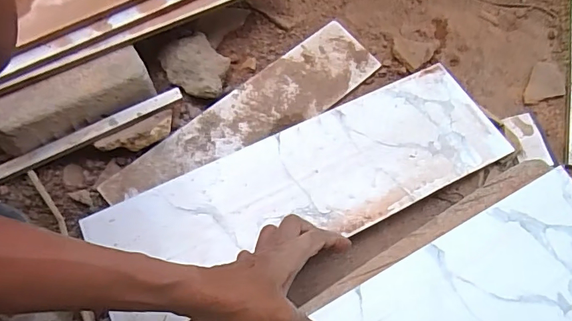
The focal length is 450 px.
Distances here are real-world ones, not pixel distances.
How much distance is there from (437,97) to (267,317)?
38.0 cm

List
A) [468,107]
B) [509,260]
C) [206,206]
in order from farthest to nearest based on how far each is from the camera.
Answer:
[468,107] > [206,206] > [509,260]

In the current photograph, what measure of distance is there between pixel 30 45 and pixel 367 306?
1.490 feet

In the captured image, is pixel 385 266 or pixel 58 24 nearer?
pixel 385 266

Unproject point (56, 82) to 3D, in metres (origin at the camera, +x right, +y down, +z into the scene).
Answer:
(-0.258, -0.088, 0.537)

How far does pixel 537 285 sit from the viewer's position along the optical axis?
0.41 metres

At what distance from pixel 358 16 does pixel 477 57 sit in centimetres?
18.2

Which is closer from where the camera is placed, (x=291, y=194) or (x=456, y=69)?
(x=291, y=194)

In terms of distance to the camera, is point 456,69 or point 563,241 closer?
point 563,241

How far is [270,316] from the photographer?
1.149ft

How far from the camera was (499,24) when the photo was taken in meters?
0.65

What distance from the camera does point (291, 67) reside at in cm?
61.9

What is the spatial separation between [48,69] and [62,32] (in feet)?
0.15

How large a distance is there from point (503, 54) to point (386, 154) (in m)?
0.25

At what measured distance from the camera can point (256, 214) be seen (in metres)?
0.52

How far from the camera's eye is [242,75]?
626mm

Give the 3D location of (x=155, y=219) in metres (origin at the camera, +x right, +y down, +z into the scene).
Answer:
(-0.147, 0.067, 0.523)

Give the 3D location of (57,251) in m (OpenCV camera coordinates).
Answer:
(-0.157, 0.063, 0.323)

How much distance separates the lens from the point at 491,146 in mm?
546

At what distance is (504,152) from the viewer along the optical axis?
0.55 m

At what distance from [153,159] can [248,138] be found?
0.12 meters

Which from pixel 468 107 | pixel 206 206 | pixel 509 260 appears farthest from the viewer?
pixel 468 107

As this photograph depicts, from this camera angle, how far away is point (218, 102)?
0.60 metres
